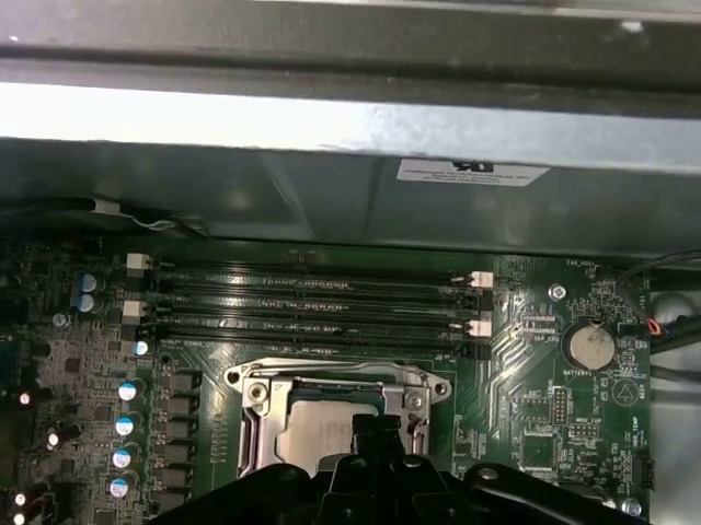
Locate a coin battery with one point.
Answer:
(588,346)

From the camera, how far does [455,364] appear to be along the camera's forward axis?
19.8 centimetres

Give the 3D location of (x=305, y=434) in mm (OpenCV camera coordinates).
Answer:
(-19, 73, 188)

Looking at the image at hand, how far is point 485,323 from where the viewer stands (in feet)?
0.59

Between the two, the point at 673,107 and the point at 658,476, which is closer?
the point at 673,107

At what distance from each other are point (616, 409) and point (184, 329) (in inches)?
7.86

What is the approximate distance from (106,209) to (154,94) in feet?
0.41

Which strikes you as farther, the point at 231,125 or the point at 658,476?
the point at 658,476

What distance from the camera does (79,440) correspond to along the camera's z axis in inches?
7.68

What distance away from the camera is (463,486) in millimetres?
106

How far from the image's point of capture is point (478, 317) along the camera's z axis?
183 millimetres

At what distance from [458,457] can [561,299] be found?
3.40 inches

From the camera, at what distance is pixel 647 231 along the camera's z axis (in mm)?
145

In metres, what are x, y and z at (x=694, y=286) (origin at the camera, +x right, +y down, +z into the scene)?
(0.173, 0.009, 0.215)

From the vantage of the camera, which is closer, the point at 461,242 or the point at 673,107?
the point at 673,107

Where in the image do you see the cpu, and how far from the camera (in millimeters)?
(312,439), 187 millimeters

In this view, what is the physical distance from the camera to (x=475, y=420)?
196 millimetres

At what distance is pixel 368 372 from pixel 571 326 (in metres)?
0.10

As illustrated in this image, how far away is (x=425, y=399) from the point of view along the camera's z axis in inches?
7.53
